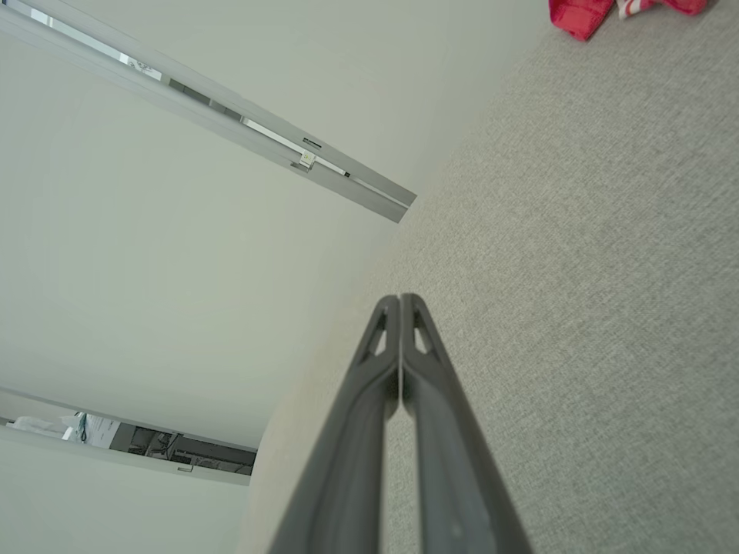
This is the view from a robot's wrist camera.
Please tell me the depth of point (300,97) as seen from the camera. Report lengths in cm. The depth is 67.8 centimeters.
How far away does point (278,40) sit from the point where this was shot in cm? Its depth is about 62.4 centimeters.
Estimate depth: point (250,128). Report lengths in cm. 71.2 centimeters.
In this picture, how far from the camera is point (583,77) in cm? Roughly 24.3 centimeters from the viewpoint.
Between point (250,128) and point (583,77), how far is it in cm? Around 60.9 centimeters, point to point.
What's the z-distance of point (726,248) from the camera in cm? Close to 13.4 centimeters.
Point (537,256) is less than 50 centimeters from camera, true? Yes.
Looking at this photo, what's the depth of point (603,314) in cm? Around 16.9 centimeters.
